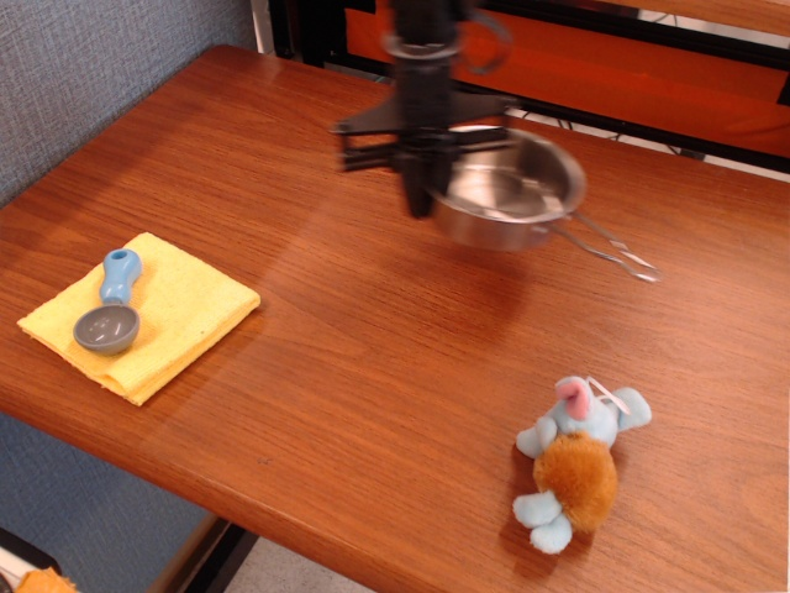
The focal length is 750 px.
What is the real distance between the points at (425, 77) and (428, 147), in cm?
4.9
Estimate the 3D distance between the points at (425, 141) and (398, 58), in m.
0.062
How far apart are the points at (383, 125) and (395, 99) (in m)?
0.026
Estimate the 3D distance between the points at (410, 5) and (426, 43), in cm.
2.0
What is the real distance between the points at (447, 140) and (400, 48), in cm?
6.8
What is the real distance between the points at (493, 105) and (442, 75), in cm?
4.2
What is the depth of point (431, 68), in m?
0.385
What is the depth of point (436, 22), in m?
0.364
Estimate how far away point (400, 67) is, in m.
0.389
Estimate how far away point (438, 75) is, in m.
0.389
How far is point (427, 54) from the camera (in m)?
0.371
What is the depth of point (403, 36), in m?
0.377
